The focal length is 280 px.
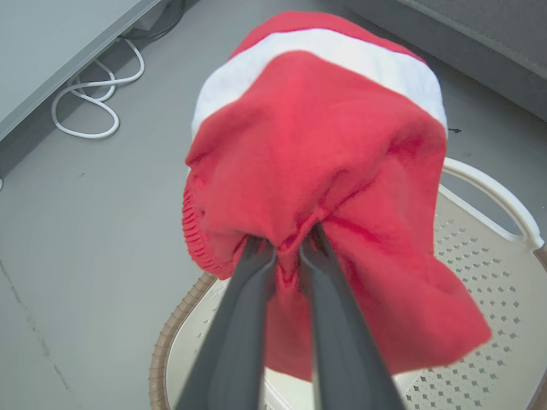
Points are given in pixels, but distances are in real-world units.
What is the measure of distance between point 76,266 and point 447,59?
0.60 meters

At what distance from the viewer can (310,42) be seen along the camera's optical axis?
10.5 cm

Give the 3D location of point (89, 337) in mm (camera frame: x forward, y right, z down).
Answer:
(392, -248, 179)

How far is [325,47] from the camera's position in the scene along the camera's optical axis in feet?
0.34

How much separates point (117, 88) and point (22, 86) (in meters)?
0.14

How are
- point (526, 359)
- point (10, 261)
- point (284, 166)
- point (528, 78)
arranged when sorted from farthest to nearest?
1. point (10, 261)
2. point (528, 78)
3. point (526, 359)
4. point (284, 166)

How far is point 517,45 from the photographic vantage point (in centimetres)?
25.8

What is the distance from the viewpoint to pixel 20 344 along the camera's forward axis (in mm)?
407

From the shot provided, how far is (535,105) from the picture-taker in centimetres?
30.2

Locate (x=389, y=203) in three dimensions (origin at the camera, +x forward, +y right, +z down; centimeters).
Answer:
(9.5, 4.1, -0.1)

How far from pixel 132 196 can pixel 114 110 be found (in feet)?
0.57

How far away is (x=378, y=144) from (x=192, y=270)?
0.35 metres

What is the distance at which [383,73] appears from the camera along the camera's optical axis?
4.25 inches

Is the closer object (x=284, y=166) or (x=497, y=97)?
(x=284, y=166)

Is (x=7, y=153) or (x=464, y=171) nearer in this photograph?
(x=464, y=171)

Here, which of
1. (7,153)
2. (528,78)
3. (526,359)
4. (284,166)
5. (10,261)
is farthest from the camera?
(7,153)

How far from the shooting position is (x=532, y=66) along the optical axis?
260mm

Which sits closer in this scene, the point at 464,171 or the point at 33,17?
the point at 464,171

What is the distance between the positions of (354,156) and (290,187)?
0.02 metres

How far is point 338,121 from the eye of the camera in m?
0.09

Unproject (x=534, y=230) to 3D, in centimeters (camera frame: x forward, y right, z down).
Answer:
(18.4, 19.1, 1.9)

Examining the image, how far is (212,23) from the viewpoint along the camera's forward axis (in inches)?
20.72

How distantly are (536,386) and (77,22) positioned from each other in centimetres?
67.0
